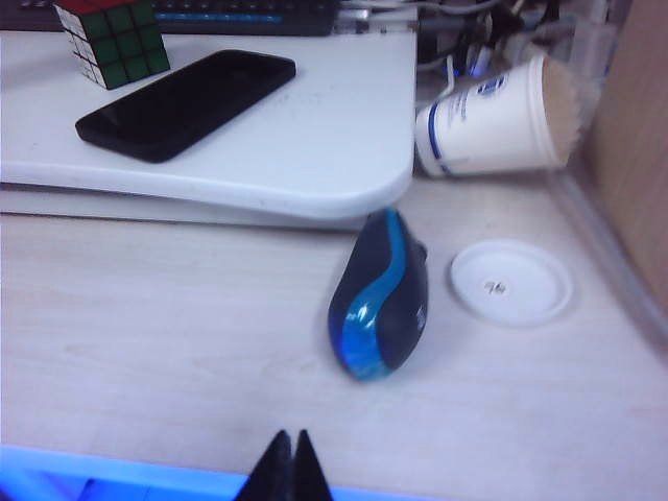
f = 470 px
Input: Jaw opening for the mouse, in centimeters?
Output: ~4.3 cm
Input: how long is the mouse actually, not in the image
I need it in centimeters.
Output: ~7.6 cm
